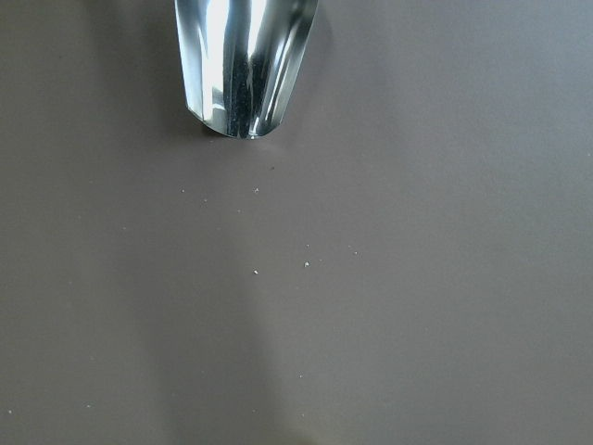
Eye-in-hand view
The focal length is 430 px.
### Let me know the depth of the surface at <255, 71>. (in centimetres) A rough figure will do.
Depth: 30 centimetres.

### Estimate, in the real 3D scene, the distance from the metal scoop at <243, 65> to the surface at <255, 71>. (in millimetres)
9 millimetres

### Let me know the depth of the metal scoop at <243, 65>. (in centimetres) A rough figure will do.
Depth: 30 centimetres.

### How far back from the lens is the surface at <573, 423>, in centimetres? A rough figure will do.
Its depth is about 32 centimetres.

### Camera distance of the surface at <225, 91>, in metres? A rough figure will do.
I'd estimate 0.30 metres.

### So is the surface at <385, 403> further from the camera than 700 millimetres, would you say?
no

